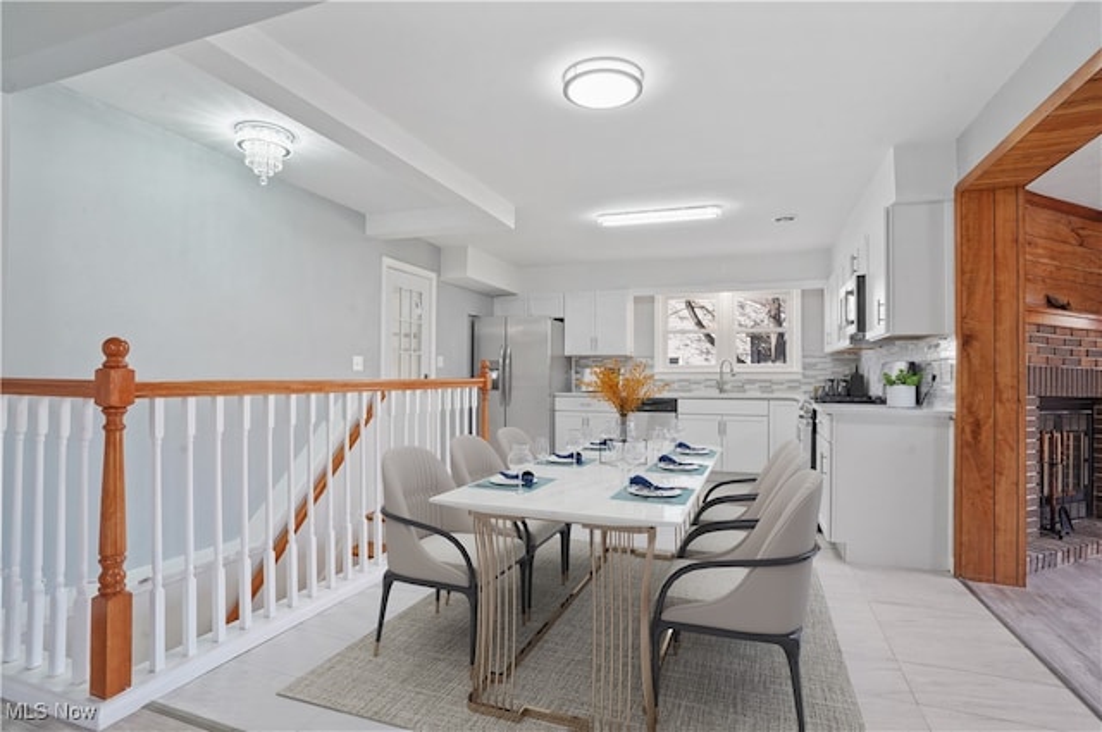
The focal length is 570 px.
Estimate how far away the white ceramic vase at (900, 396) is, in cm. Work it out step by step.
Opposite edges: (885, 396), (917, 396)
True size ≈ 21.3 cm
Size in the image = 917 − 885 = 32 px
Depth = focal length × true size ÷ size in the image = 570 × 21.3 ÷ 32 = 379.4 cm
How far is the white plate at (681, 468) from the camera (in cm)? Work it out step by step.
Opposite edges: (657, 467), (699, 468)
True size ≈ 20.2 cm
Size in the image = √((699 − 657)² + (468 − 467)²) = 42 px
Depth = focal length × true size ÷ size in the image = 570 × 20.2 ÷ 42 = 274.1 cm
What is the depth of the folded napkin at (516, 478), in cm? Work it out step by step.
Opposite edges: (495, 481), (537, 481)
True size ≈ 17.6 cm
Size in the image = 537 − 495 = 42 px
Depth = focal length × true size ÷ size in the image = 570 × 17.6 ÷ 42 = 238.9 cm
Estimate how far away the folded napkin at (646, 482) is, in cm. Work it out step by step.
Opposite edges: (628, 483), (661, 487)
True size ≈ 13.1 cm
Size in the image = √((661 − 628)² + (487 − 483)²) = 33 px
Depth = focal length × true size ÷ size in the image = 570 × 13.1 ÷ 33 = 226.3 cm
